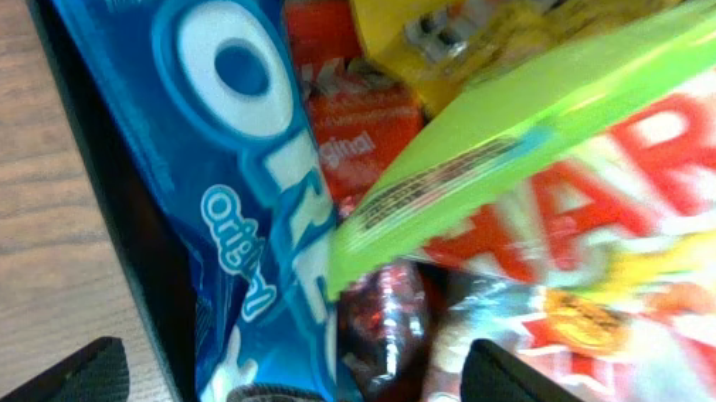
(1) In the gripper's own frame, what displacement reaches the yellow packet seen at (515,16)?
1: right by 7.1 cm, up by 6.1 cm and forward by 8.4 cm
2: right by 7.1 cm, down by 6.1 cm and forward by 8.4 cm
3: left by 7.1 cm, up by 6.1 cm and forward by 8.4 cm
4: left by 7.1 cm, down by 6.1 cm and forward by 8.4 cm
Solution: 1
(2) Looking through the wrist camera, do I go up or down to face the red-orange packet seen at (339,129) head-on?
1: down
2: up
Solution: 2
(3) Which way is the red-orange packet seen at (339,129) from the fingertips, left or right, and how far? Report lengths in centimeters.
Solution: right by 1.6 cm
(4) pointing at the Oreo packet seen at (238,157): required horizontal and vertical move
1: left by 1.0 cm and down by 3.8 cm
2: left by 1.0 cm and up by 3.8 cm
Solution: 2
